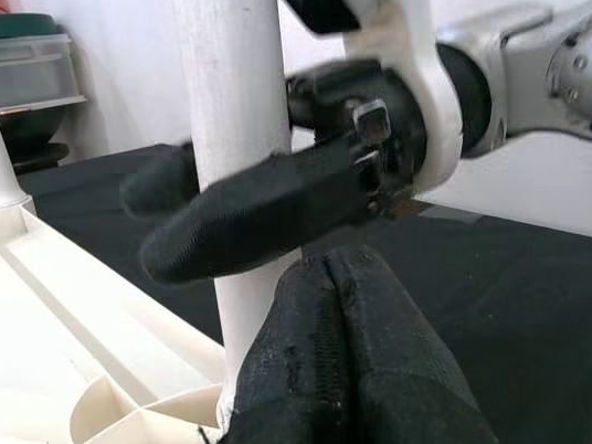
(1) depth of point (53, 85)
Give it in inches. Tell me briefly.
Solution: In this image, the depth of point (53, 85) is roughly 40.5 inches.
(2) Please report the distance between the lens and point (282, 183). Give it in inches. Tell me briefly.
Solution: The z-distance from the camera to point (282, 183) is 5.0 inches.
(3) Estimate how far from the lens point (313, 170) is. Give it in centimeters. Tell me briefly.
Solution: Seen from the camera, point (313, 170) lies at a depth of 13.2 centimeters.
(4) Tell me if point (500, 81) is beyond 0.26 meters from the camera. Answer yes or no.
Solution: no
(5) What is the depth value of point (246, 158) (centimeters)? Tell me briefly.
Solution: Relative to the camera, point (246, 158) sits at a depth of 14.0 centimeters.
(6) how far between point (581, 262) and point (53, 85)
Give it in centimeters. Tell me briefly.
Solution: distance from point (581, 262) to point (53, 85) is roughly 108.4 centimeters
